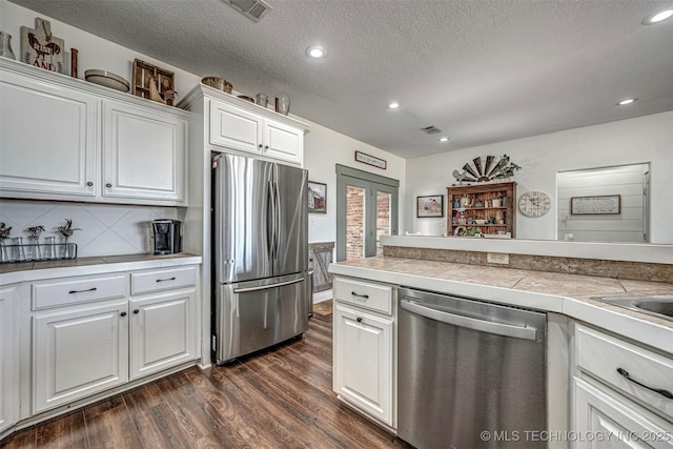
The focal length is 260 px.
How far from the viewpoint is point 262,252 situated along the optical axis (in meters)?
2.42

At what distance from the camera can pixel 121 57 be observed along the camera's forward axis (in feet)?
7.40

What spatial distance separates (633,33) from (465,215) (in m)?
3.36

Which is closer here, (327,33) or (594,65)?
(327,33)

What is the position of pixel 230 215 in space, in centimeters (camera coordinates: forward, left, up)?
(224, 90, 8)

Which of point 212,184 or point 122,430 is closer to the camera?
point 122,430

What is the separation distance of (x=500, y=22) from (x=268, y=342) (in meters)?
3.24

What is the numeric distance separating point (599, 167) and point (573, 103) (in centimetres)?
142

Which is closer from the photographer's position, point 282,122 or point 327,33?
point 327,33

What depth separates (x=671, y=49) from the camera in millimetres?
2266

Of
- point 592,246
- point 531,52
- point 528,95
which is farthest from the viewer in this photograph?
point 528,95

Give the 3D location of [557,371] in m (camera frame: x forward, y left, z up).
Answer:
(1.02, -0.86, -0.57)

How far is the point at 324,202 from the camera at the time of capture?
411cm

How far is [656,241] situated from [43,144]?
21.7 ft

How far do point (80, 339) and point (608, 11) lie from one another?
165 inches

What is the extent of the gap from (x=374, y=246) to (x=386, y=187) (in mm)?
1299

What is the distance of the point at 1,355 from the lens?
1442 millimetres

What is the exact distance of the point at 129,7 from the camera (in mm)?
1831

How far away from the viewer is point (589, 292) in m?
1.06

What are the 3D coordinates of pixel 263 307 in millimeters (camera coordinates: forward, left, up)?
(2422, 674, -766)

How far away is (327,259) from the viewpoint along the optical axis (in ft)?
13.6

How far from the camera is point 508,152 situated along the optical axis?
4.83 meters

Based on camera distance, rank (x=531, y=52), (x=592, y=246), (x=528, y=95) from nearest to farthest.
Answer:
(x=592, y=246) < (x=531, y=52) < (x=528, y=95)
